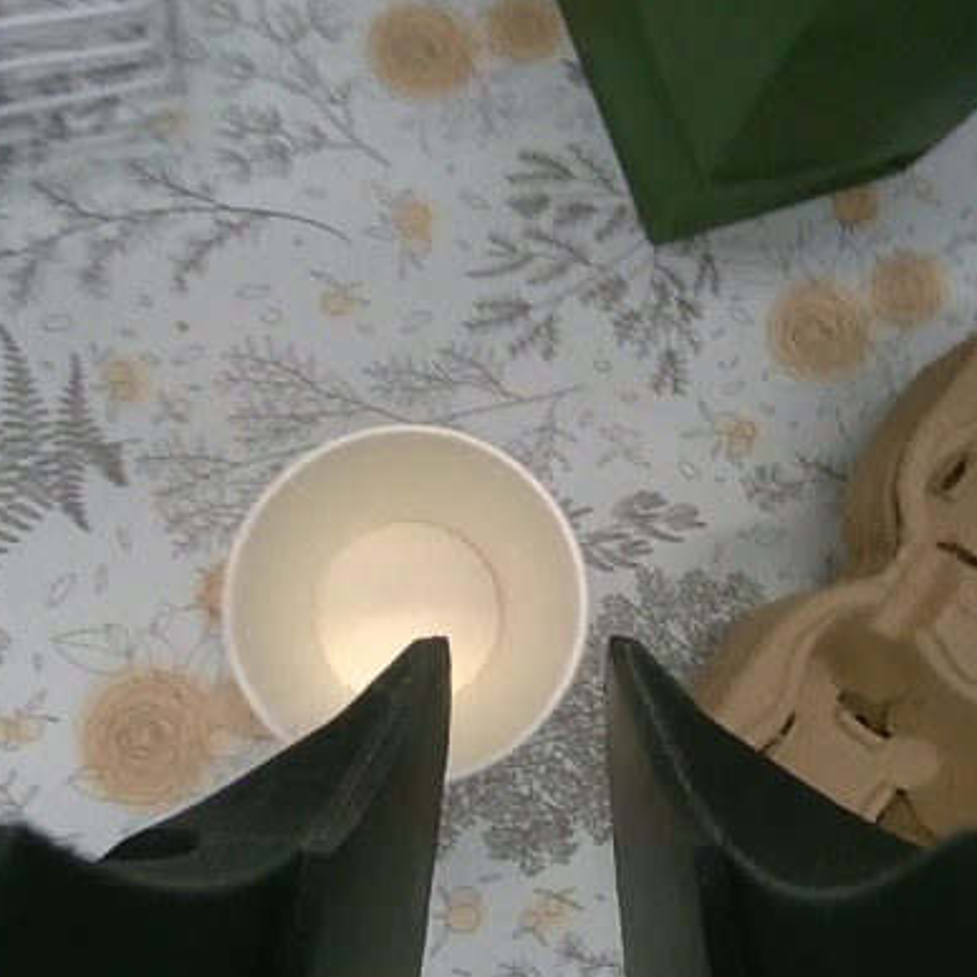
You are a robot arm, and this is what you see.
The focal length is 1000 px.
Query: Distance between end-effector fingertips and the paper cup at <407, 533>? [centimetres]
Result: Approximately 19 centimeters.
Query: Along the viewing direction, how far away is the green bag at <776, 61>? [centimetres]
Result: Approximately 25 centimeters.
